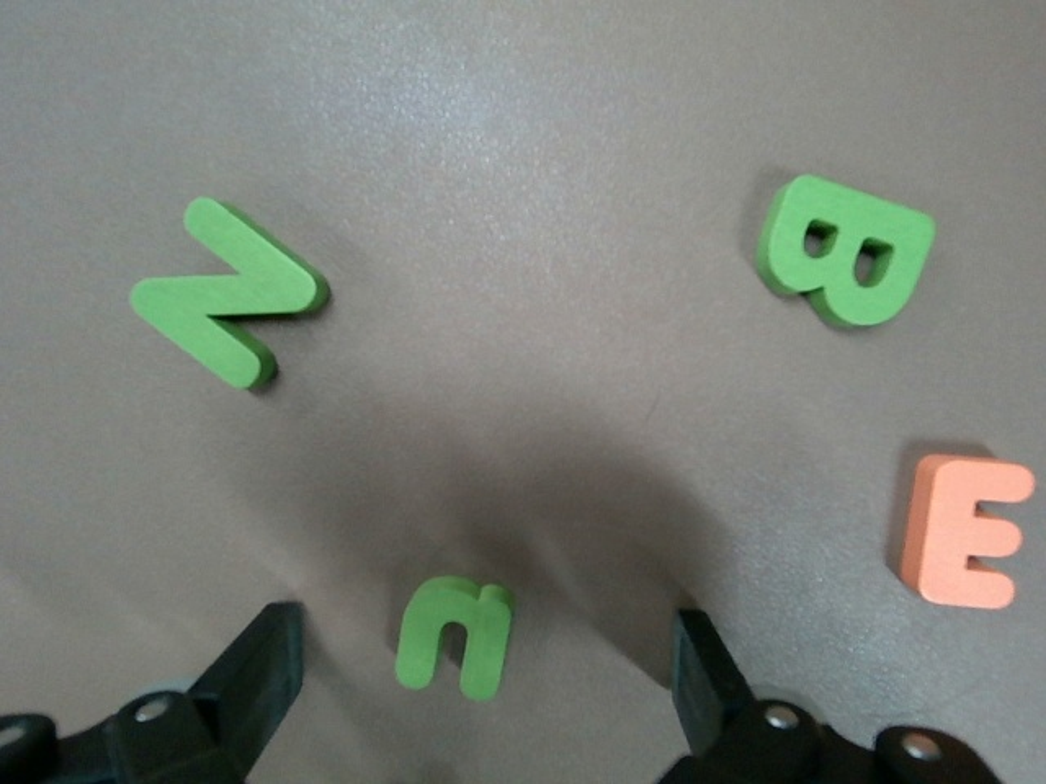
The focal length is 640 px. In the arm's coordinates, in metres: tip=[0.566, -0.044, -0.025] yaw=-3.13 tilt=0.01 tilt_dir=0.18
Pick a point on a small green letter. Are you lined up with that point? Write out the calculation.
Small green letter: at (852, 221)
Spot straight below the gripper: (488, 638)
Gap right in the picture ≈ 0.078 m
Gap up in the picture ≈ 0.099 m
Picture right, in the arm's axes = (cos(yaw), sin(yaw)) = (cos(-3.13), sin(-3.13)) = (-1.000, -0.012)
Picture up, in the arm's axes = (-sin(yaw), cos(yaw)) = (0.012, -1.000)
Move = gap right · picture right + gap up · picture up = 0.078 · (-1.000, -0.012) + 0.099 · (0.012, -1.000) = (-0.077, -0.100) m
Goal = tip + move = (0.566, -0.044) + (-0.077, -0.100) = (0.489, -0.144) m
Distance to move = √((-0.077)² + (-0.100)²) = 0.126 m
Lined up (within 0.02 m)? 0.126 ≥ 0.02, so no
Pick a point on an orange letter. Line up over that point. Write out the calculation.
Orange letter: at (950, 531)
Spot straight below the gripper: (488, 638)
Gap right in the picture ≈ 0.100 m
Gap up in the picture ≈ 0.035 m
Picture right, in the arm's axes = (cos(yaw), sin(yaw)) = (cos(-3.13), sin(-3.13)) = (-1.000, -0.012)
Picture up, in the arm's axes = (-sin(yaw), cos(yaw)) = (0.012, -1.000)
Move = gap right · picture right + gap up · picture up = 0.100 · (-1.000, -0.012) + 0.035 · (0.012, -1.000) = (-0.100, -0.036) m
Goal = tip + move = (0.566, -0.044) + (-0.100, -0.036) = (0.466, -0.080) m
Distance to move = √((-0.100)² + (-0.036)²) = 0.106 m
Lined up to begin with (within 0.02 m)? 0.106 ≥ 0.02, so no
